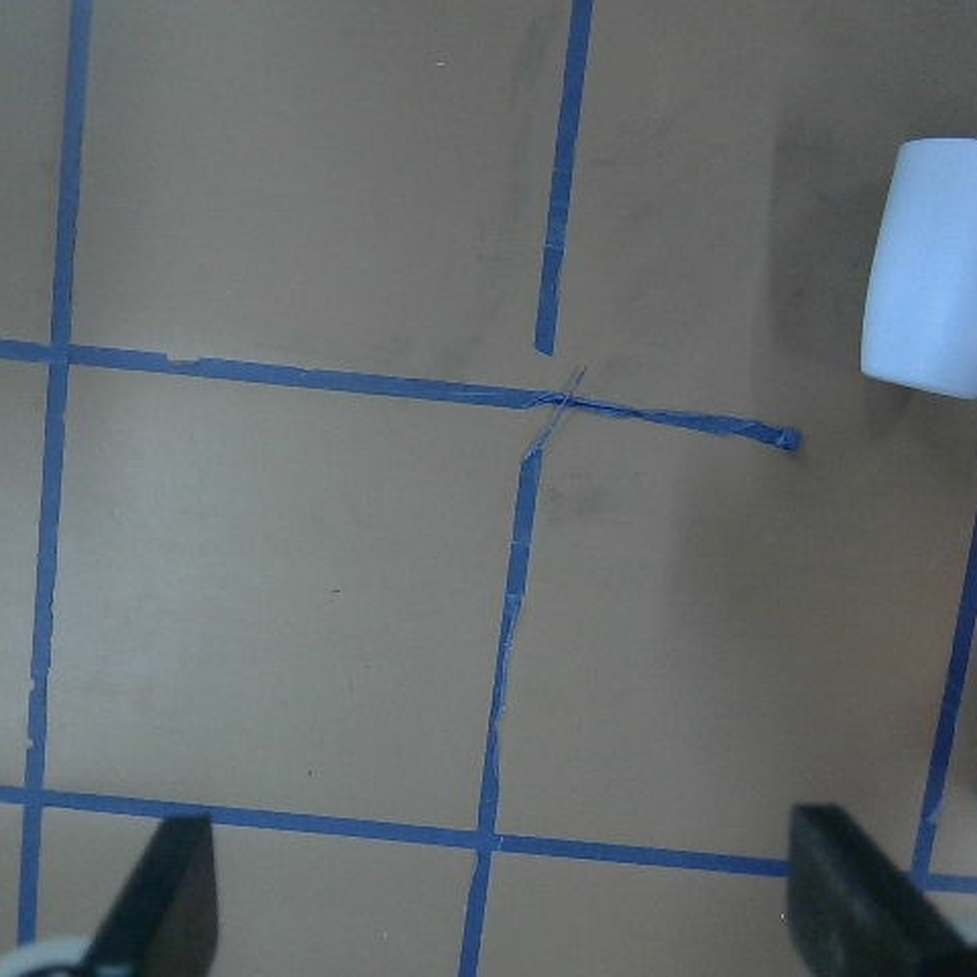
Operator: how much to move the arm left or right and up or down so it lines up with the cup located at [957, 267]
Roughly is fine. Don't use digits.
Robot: right twenty-two centimetres, up thirteen centimetres
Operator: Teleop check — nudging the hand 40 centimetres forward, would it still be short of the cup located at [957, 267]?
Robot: no
